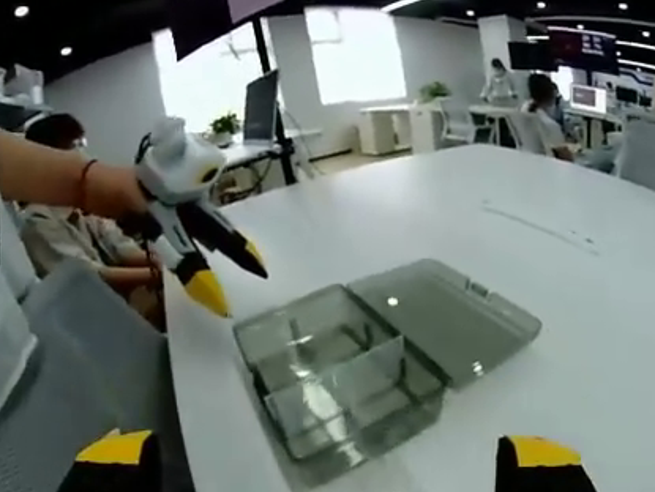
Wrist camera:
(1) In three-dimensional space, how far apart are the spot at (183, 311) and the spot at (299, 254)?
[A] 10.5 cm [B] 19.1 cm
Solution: [B]
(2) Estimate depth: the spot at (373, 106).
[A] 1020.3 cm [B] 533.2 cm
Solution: [B]
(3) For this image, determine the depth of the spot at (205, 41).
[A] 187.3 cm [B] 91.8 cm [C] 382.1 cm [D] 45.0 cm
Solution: [B]
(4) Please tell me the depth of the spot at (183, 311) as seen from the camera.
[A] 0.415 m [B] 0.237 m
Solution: [A]
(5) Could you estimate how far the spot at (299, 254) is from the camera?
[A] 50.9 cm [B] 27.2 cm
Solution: [A]
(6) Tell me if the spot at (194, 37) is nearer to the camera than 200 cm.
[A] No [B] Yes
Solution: [B]
